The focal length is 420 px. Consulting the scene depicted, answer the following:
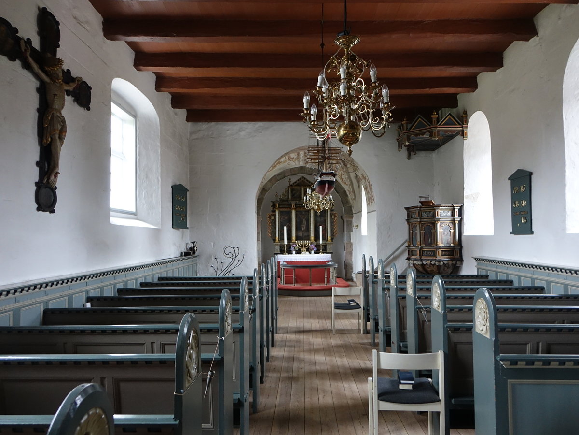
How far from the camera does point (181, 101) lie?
7.91 meters

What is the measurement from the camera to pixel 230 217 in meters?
8.98

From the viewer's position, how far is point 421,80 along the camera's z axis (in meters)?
7.16

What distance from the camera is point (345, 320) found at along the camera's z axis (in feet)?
25.0

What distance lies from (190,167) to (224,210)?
45.9 inches

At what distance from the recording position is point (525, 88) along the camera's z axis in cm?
551

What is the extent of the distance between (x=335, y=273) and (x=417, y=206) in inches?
192

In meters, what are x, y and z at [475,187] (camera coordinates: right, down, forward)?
(3.26, -0.53, 7.46)

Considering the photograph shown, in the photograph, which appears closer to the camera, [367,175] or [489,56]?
[489,56]

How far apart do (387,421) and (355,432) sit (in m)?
0.39

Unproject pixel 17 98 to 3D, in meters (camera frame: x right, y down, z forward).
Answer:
(-2.15, -0.93, 3.35)

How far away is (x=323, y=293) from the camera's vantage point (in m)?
11.0

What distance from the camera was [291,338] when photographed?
6406 mm

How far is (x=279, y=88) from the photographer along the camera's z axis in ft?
23.3

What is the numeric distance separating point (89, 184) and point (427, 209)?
5.58 metres

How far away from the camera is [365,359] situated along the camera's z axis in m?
5.21

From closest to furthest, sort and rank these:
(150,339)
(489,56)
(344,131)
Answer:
(150,339)
(344,131)
(489,56)

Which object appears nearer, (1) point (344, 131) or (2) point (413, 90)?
(1) point (344, 131)

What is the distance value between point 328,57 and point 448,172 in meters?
3.76

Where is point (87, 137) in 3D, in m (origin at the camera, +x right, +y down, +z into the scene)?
(-2.16, -0.85, 4.54)

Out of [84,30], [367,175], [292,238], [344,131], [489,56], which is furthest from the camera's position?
[292,238]

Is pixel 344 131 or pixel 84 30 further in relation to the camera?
pixel 84 30

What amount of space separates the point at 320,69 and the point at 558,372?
5.29 meters
